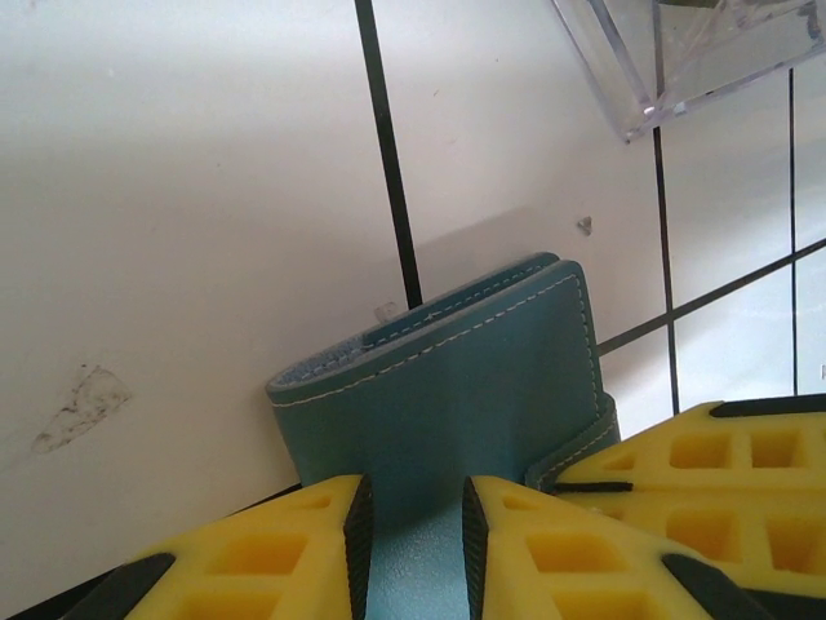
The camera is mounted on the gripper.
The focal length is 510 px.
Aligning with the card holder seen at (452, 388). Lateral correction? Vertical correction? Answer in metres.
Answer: right 0.007m and up 0.015m
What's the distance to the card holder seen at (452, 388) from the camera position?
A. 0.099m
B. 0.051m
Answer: A
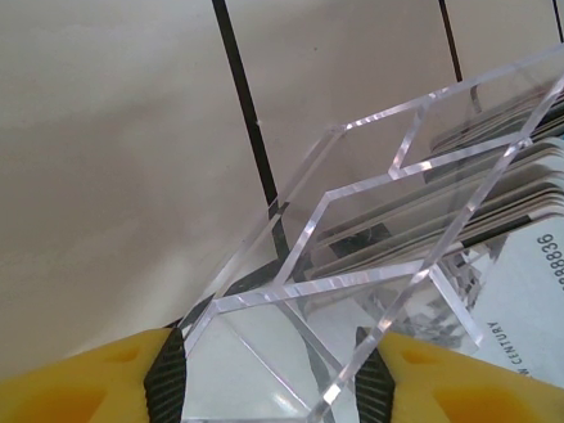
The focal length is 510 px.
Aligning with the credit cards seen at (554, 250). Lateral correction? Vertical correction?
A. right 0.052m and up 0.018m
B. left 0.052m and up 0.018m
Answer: A
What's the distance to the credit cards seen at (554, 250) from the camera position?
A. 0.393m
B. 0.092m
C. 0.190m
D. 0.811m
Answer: B
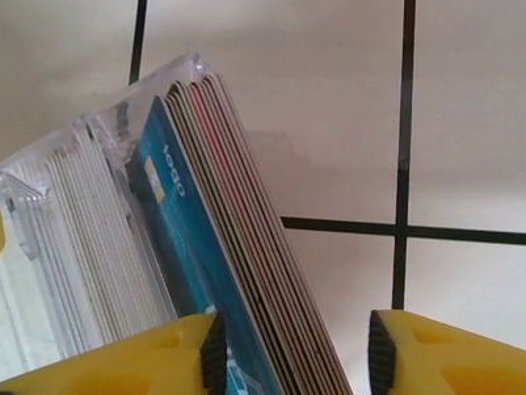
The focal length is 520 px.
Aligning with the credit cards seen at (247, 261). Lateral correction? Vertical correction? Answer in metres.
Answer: left 0.009m and up 0.010m
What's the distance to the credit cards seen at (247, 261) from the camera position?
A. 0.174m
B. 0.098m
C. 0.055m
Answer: B
